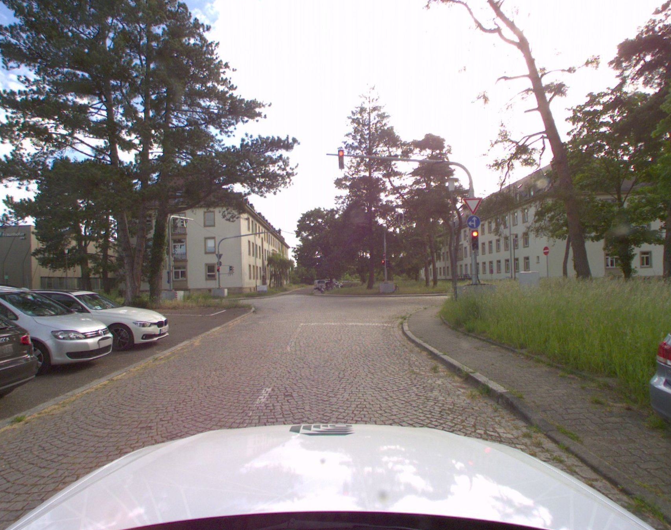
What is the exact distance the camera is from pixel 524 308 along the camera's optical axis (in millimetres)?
8439

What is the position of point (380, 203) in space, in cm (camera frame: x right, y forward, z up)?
(497, 4383, 682)

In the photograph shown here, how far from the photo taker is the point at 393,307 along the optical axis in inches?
833

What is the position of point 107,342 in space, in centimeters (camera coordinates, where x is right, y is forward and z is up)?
(-457, 737, -153)

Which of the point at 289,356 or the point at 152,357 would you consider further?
the point at 152,357

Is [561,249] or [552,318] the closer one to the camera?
[552,318]

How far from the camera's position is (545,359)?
6.32 metres

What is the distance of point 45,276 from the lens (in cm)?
5175

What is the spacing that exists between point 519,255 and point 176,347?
192 feet

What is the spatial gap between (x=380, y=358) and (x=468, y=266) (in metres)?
76.2

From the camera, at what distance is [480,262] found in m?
73.2

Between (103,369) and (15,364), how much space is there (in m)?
2.62

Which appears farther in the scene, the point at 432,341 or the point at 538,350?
the point at 432,341

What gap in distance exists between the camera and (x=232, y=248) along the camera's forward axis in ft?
164

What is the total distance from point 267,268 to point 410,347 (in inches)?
2492

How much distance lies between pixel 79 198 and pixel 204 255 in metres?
27.9

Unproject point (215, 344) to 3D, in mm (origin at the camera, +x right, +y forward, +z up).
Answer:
(-3128, 9720, -2048)

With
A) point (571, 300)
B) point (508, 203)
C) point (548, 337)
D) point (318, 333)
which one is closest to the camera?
point (548, 337)

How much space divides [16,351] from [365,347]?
640cm

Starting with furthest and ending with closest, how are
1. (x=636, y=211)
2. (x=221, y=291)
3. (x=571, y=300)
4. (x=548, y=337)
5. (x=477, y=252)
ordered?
(x=477, y=252)
(x=221, y=291)
(x=636, y=211)
(x=571, y=300)
(x=548, y=337)

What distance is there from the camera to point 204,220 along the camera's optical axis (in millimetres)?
50012

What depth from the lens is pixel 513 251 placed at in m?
60.7

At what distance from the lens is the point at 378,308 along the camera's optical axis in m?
20.3
